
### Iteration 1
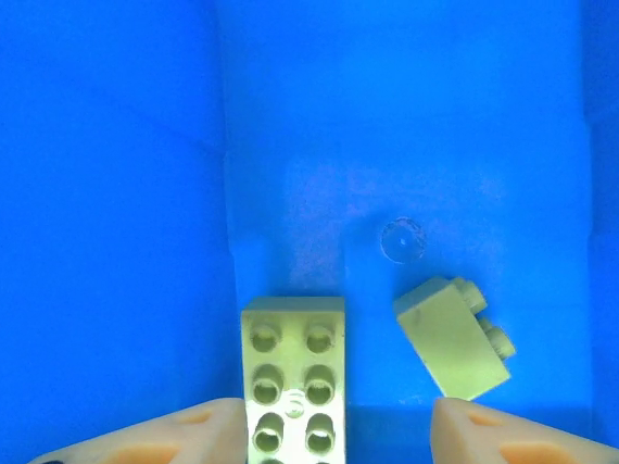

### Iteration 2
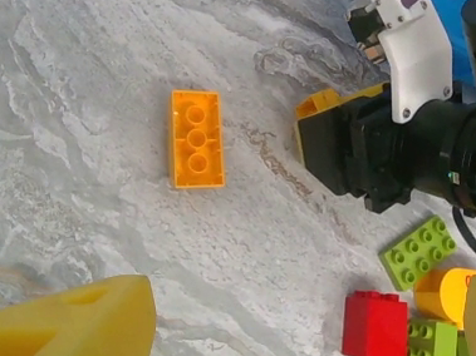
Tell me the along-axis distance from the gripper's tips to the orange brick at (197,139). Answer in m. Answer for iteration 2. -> roughly 0.212 metres
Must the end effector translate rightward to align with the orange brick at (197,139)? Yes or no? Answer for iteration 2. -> no
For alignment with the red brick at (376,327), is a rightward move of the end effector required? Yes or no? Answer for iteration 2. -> yes
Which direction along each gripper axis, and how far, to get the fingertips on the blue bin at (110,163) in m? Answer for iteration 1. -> left: 0.049 metres, up: 0.051 metres and forward: 0.022 metres
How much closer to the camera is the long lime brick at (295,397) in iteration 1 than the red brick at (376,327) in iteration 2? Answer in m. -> 0.187 metres
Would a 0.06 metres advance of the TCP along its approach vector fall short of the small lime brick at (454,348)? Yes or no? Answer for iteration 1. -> no
